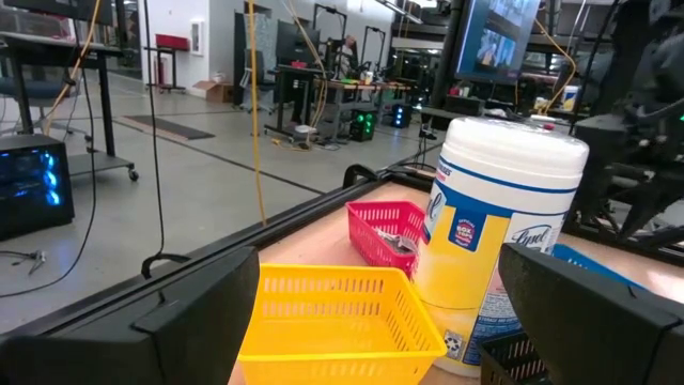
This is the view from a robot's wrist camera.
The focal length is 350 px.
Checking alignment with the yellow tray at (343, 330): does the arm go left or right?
Left.

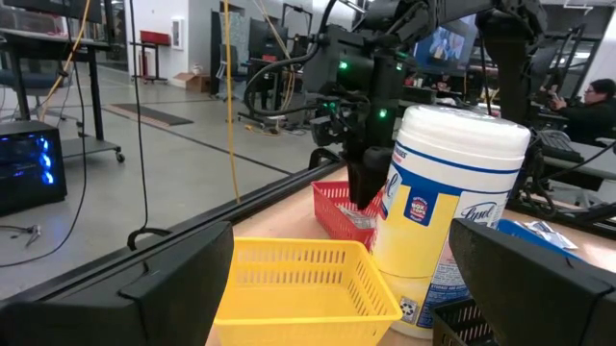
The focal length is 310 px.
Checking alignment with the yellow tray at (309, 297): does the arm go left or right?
Left.

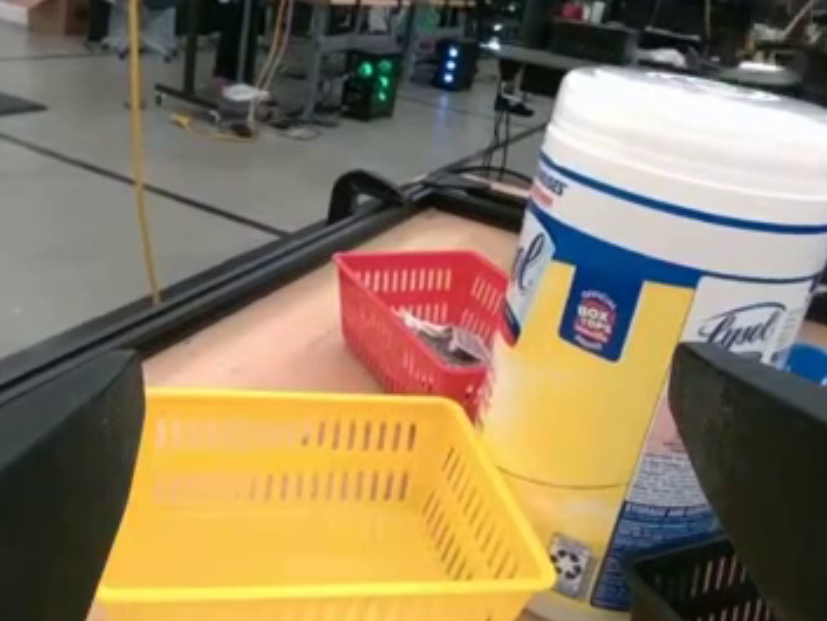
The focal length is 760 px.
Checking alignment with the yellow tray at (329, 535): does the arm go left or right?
Left.

